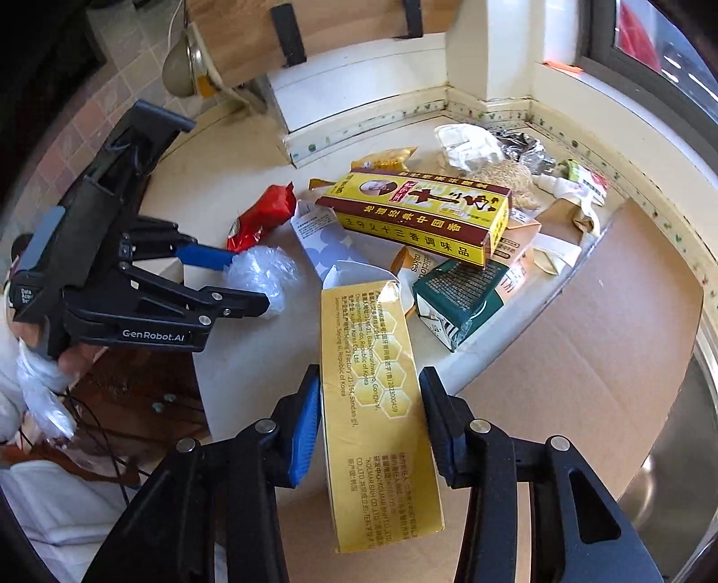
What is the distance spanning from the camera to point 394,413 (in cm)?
9.8

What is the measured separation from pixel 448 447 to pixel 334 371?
0.06 m

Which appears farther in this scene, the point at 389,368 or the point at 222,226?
the point at 222,226

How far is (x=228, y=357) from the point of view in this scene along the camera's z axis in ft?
0.69

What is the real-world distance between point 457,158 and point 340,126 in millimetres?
190

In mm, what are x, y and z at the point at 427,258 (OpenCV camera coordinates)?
(47, -32, 193)

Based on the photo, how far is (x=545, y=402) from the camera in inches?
5.98

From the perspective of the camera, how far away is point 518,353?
6.84 inches

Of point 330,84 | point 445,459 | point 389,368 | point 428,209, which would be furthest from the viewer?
point 330,84

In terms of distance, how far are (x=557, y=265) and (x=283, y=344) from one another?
245mm

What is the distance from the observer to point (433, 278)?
17.9 cm

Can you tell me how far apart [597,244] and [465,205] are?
0.18 metres

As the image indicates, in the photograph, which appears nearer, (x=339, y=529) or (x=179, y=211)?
(x=339, y=529)

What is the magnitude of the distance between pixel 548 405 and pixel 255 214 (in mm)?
287

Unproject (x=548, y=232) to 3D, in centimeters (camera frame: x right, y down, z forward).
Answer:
(17.4, -6.6, 21.1)

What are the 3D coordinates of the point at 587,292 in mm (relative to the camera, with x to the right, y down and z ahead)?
(198, -9, 184)

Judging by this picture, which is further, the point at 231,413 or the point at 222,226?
the point at 222,226

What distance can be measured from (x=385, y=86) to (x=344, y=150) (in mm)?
132

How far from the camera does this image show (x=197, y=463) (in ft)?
0.20

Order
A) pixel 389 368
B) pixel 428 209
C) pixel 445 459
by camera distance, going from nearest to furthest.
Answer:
pixel 445 459 < pixel 389 368 < pixel 428 209

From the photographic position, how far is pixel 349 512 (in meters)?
0.08

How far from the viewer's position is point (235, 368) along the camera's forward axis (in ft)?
0.67

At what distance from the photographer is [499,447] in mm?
65
